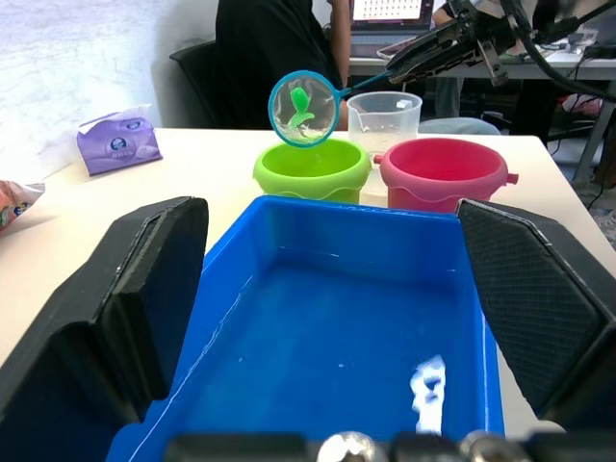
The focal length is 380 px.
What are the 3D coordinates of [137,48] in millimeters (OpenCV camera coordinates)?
(-370, -400, 822)

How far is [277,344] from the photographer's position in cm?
27.6

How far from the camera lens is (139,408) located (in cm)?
6.7

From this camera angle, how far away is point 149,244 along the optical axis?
0.215 ft

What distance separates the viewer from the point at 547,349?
0.215ft

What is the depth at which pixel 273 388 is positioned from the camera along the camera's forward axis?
9.60 inches

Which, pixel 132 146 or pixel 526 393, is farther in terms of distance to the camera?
pixel 132 146

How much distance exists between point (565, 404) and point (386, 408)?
0.179m

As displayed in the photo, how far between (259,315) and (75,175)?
0.523 m

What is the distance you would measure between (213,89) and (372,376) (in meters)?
0.854

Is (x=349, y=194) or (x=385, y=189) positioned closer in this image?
(x=349, y=194)

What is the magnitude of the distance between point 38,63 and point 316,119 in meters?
0.538

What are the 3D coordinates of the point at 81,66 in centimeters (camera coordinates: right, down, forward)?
(-41.9, -30.5, 69.7)

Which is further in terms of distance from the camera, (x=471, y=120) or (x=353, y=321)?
(x=471, y=120)

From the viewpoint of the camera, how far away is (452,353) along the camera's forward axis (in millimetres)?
255

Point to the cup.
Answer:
(383,114)

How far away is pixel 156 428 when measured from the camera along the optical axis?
8.76 inches

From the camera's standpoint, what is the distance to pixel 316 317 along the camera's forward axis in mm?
297
